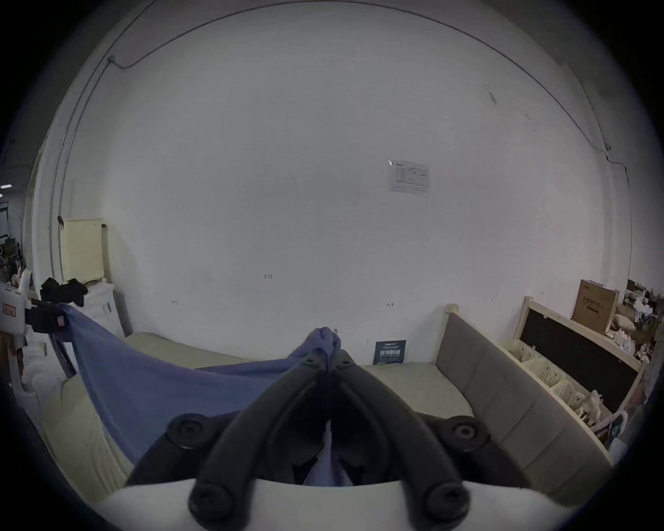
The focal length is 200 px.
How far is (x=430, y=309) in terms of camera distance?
96.9cm

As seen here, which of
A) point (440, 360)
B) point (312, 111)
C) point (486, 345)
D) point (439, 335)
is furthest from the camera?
point (439, 335)

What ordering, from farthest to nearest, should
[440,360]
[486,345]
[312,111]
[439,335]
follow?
[439,335], [440,360], [312,111], [486,345]

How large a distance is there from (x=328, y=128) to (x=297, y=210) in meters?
0.435

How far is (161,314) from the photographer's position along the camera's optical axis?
3.102 feet

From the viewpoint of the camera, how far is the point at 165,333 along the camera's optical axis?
96.6cm

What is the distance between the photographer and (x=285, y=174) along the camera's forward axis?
2.749ft

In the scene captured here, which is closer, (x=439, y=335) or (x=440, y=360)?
(x=440, y=360)

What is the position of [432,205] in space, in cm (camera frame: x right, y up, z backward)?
(50.7, 30.6, -87.6)

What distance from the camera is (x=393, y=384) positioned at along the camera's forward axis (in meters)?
0.797

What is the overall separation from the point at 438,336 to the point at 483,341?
401 mm

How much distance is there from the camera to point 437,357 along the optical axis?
2.985ft

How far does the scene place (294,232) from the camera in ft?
2.912

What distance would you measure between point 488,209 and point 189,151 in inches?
68.67

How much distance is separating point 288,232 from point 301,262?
153 mm

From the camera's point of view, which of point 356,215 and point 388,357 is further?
point 388,357

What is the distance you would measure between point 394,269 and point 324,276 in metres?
0.341

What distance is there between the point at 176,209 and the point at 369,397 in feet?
4.046

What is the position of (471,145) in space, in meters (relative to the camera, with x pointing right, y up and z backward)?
(0.811, 0.701, -0.809)

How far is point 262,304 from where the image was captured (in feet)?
3.083

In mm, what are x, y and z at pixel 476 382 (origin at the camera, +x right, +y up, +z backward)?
(587, -473, -562)

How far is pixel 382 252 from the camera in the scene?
913 mm
